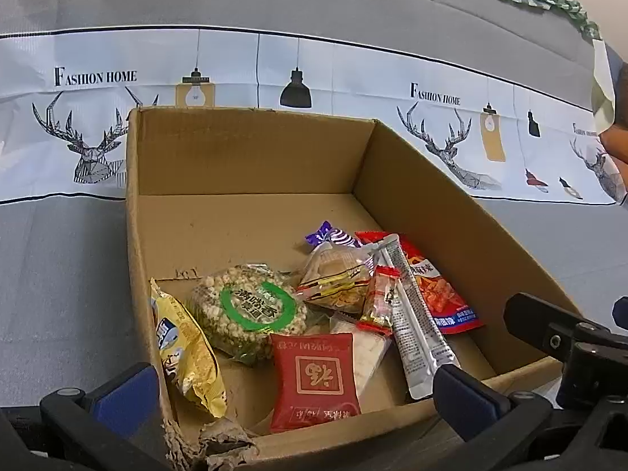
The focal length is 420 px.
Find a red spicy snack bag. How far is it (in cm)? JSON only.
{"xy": [315, 366], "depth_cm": 26.9}
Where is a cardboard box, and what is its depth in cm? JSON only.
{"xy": [224, 187], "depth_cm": 46.5}
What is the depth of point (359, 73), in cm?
69.2
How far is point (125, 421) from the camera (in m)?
0.106
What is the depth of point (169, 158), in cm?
41.8
